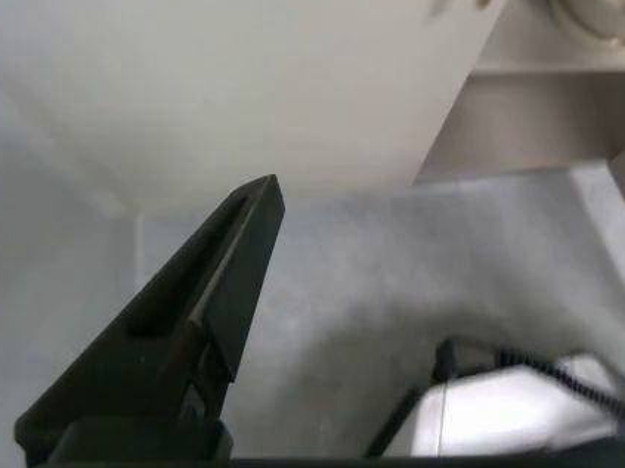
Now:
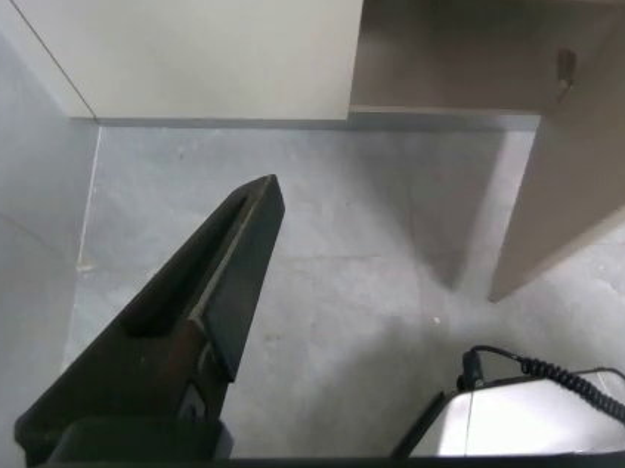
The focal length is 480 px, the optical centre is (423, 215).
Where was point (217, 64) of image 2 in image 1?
[284, 163]
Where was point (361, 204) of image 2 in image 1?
[425, 269]
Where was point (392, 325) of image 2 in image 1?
hidden
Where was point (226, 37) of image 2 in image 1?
[300, 141]
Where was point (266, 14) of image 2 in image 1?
[350, 118]
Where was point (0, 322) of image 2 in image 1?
out of view
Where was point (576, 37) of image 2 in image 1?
out of view
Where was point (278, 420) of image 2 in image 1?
out of view
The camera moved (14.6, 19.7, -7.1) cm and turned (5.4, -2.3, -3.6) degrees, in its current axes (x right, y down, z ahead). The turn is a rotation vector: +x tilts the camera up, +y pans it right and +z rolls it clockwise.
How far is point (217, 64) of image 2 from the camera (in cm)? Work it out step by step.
Match in image 1: (284, 163)
Lens distortion: small
Without the rotation = (284, 163) rotated by (-5.4, 2.3, 3.6) degrees = (308, 201)
Disparity in y = 201 - 64 = 137 px
Pixels from centre = 201 - 215 = -14 px
Depth = (focal length * move down - pixels from centre * move ahead) / disparity = (480 * 19.7 - (-14) * (-7.1)) / 137 = (9456 - 99.4) / 137 = 9356.6 / 137 = 68.3 cm
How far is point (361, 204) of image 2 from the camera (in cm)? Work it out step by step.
Match in image 1: (425, 269)
Lens distortion: small
Without the rotation = (425, 269) rotated by (-5.4, 2.3, 3.6) degrees = (440, 316)
Disparity in y = 316 - 204 = 112 px
Pixels from centre = 316 - 215 = 101 px
Depth = (focal length * move down - pixels from centre * move ahead) / disparity = (480 * 19.7 - 101 * (-7.1)) / 112 = (9456 - (-717.1)) / 112 = 10173.1 / 112 = 90.8 cm
